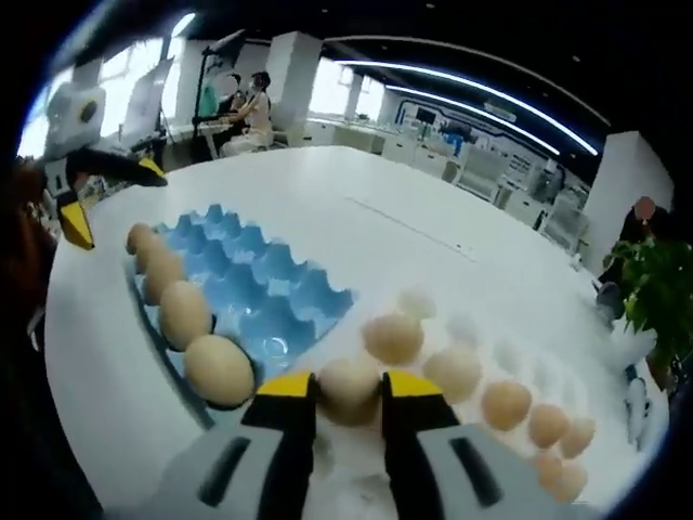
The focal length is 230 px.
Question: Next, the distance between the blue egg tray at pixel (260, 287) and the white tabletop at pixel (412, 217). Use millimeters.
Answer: 349 millimeters

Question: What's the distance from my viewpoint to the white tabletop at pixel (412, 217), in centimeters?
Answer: It's about 43.8 centimeters away.

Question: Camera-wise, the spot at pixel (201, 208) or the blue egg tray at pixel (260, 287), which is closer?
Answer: The blue egg tray at pixel (260, 287) is nearer the lens.

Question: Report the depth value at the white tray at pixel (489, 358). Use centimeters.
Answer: It's about 15.5 centimeters away.

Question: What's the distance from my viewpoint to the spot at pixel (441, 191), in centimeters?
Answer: It's 68.3 centimeters away.

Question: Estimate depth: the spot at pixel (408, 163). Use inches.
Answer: That's 93.5 inches.

